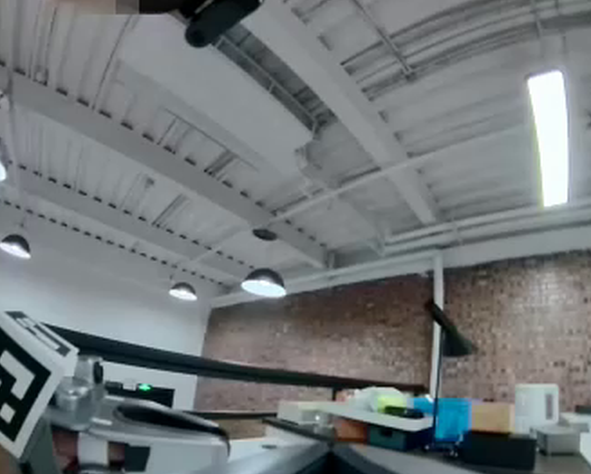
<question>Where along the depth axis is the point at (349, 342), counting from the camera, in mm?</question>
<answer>3466 mm.</answer>
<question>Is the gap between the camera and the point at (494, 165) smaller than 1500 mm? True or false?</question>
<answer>False.</answer>
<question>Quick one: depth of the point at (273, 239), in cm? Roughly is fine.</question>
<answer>339 cm.</answer>
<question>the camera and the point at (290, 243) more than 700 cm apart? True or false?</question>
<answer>False.</answer>
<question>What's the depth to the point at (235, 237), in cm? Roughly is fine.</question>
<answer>444 cm.</answer>
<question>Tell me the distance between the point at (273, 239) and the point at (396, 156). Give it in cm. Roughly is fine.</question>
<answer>172 cm.</answer>
